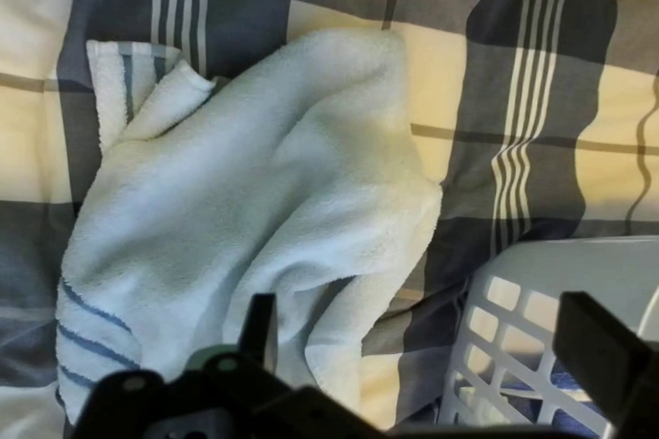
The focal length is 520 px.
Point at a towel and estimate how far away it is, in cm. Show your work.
Position in the image: (263, 193)
Endpoints: (74, 229), (437, 217)
Size in the image = sqrt((437 - 74)^2 + (229 - 217)^2) = 363 px
True size ≈ 25.2 cm
Distance = focal length * true size / size in the image = 520 * 25.2 / 363 = 36.1 cm
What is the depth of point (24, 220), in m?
0.34
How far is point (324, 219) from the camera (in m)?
0.35
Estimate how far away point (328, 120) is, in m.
0.36
